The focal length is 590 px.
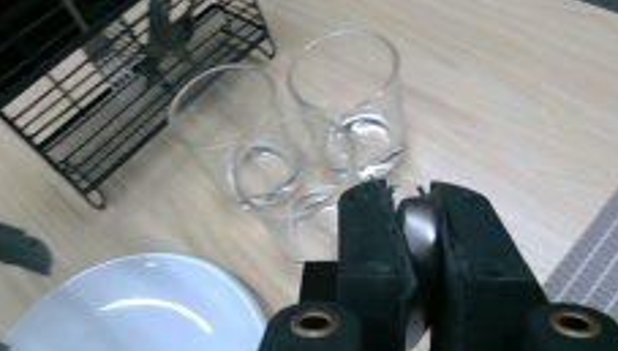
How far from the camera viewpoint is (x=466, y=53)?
0.484m

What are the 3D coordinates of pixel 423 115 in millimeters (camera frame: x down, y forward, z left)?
(-46, 456, -90)

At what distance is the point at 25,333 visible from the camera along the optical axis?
0.409 meters

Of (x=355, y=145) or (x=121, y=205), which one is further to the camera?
(x=121, y=205)

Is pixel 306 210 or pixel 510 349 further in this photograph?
pixel 306 210

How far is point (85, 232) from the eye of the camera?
0.475 metres

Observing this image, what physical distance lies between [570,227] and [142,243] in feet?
1.001

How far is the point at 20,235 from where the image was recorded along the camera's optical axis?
30.2 cm

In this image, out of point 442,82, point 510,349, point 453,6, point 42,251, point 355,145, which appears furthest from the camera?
point 453,6

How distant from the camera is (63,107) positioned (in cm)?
55.5

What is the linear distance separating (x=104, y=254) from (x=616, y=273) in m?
0.359

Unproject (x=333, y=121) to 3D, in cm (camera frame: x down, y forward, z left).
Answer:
(-3.3, 36.3, -1.6)

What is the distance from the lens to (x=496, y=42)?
48.2 centimetres

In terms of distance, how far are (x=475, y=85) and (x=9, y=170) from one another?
0.406 meters

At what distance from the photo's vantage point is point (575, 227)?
0.370 m

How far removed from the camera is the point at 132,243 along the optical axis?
1.497 feet

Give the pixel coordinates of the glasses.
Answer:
(306, 129)

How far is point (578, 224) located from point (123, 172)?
35.4 cm
